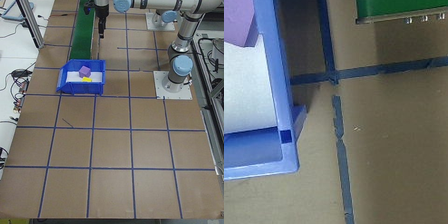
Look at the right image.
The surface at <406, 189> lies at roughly 47.0 centimeters from the camera.
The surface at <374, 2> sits 37.0 centimeters from the camera.
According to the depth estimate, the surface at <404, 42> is 44.6 centimeters from the camera.
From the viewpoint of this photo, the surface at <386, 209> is 47.4 centimeters away.
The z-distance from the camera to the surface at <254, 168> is 32.6 centimeters.
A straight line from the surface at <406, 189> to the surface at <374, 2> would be 21.1 centimeters long.
